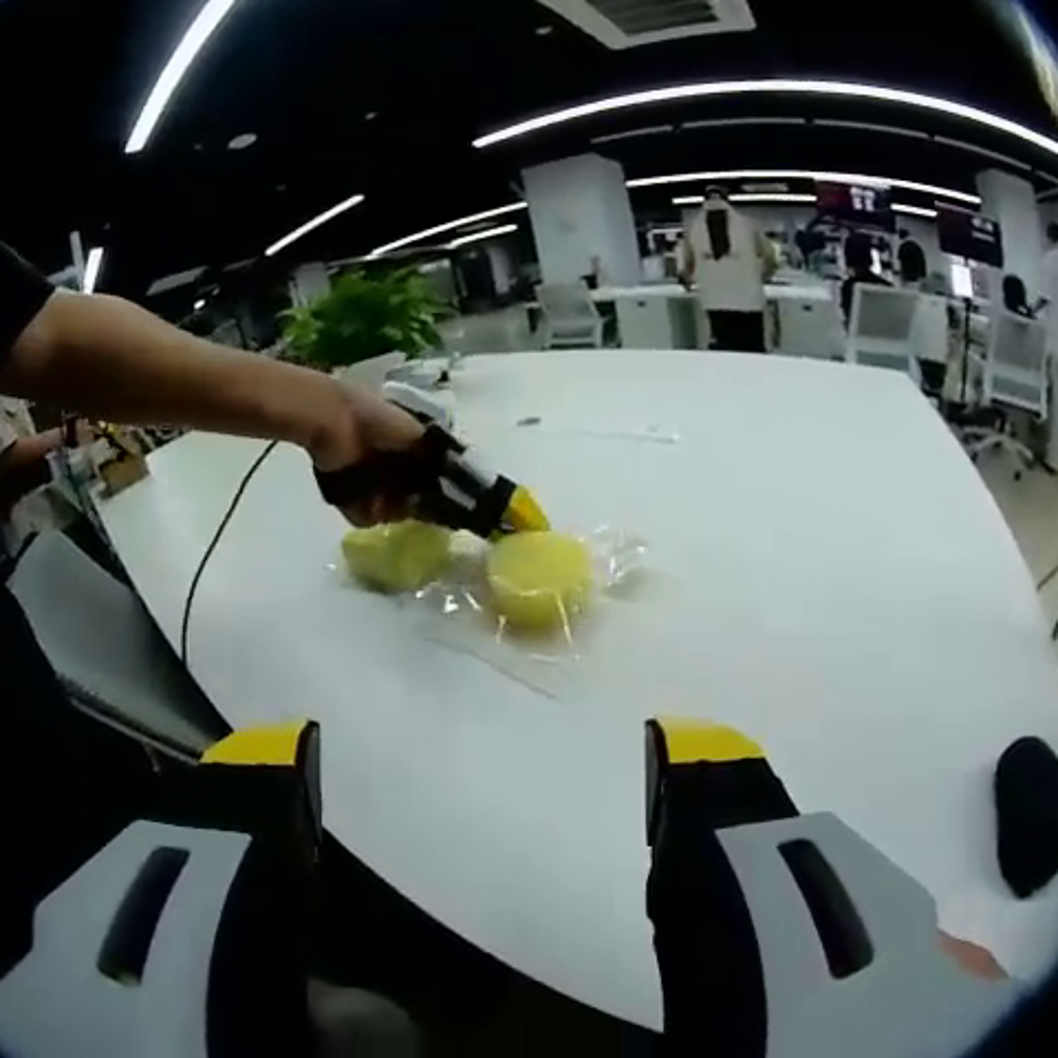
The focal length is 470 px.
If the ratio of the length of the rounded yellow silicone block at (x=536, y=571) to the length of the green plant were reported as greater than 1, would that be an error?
yes
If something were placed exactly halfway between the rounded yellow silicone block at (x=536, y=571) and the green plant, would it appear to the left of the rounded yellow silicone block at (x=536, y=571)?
yes
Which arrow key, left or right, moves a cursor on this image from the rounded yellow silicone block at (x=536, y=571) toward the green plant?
left
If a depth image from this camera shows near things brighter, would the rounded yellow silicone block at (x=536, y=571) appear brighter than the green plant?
yes
